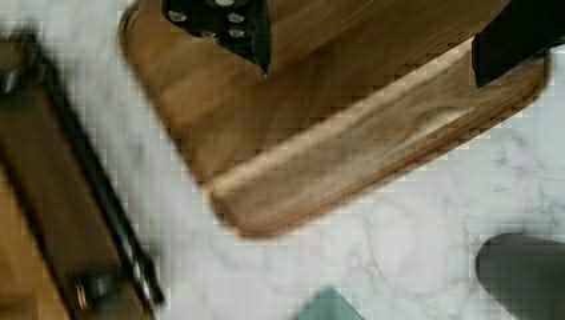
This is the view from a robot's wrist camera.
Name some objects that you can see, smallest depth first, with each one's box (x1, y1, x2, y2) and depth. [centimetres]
- dark gray cup: [476, 235, 565, 320]; 34.6 cm
- wooden tray: [0, 31, 159, 320]; 39.3 cm
- wooden tray: [120, 0, 548, 236]; 42.9 cm

